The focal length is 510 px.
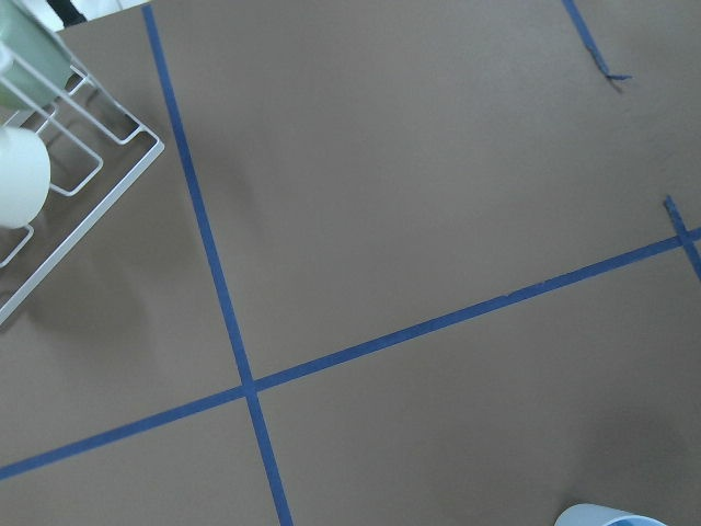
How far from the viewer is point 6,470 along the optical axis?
0.43m

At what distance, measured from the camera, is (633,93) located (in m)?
0.48

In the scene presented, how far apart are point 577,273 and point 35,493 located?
1.633ft

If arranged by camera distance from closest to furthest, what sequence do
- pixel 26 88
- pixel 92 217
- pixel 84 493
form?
1. pixel 26 88
2. pixel 84 493
3. pixel 92 217

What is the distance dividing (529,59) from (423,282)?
0.794ft

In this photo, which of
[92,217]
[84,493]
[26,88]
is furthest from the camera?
[92,217]

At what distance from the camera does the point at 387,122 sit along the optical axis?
0.48 metres

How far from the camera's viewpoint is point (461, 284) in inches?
17.57

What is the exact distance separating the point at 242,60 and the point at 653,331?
0.45 metres

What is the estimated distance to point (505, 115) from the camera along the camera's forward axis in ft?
1.57

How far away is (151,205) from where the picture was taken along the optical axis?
47.2cm

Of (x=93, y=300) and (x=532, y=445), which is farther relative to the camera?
(x=93, y=300)

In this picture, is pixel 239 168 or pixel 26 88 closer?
pixel 26 88

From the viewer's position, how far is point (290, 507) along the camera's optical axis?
0.41 metres

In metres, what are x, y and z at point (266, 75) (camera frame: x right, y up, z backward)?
(-0.082, 0.186, -0.496)

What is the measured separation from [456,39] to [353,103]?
0.12 metres

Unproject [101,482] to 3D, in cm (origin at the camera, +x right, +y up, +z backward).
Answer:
(-20.8, -18.1, -42.4)

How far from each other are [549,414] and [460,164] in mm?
230

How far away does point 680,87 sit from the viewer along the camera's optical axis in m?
0.48

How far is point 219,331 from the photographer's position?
44.6cm

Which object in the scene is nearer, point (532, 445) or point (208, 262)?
point (532, 445)

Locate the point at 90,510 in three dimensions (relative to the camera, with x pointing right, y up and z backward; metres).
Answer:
(-0.216, -0.202, -0.420)

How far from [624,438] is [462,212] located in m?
0.23
